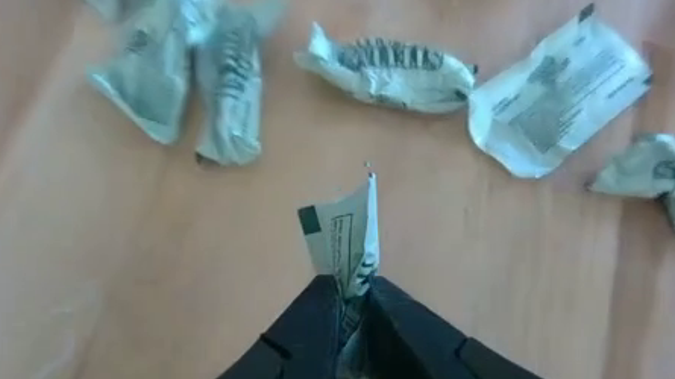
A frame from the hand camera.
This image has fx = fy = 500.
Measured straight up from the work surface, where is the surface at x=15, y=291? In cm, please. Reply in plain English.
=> Its height is 0 cm.
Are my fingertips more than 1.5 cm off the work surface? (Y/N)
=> Y
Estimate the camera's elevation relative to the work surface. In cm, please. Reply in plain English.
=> It's 13 cm up.
